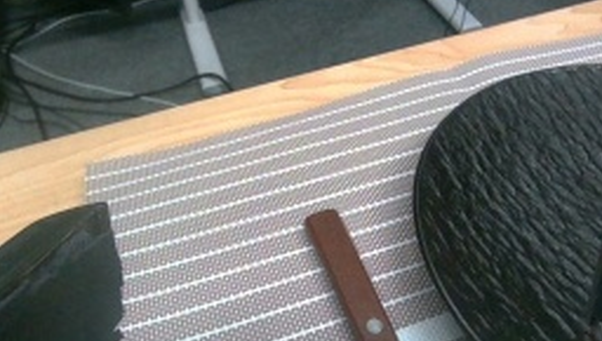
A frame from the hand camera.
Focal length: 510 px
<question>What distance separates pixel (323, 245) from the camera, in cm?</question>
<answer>It's about 21.3 centimeters away.</answer>
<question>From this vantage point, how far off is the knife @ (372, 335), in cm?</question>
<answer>Its depth is about 18.3 centimeters.</answer>
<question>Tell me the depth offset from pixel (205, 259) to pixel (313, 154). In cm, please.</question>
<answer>4.5 centimeters.</answer>
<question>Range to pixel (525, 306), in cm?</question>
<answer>It's about 18.2 centimeters away.</answer>
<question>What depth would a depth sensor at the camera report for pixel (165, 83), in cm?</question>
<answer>The depth is 146.9 centimeters.</answer>
